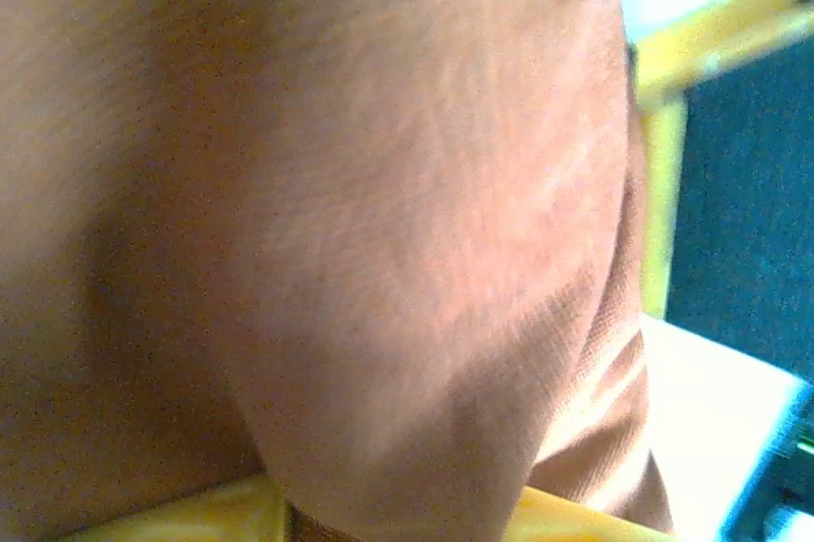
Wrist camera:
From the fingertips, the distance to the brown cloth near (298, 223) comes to 0.054 m.
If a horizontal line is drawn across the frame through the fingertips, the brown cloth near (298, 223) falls above it.
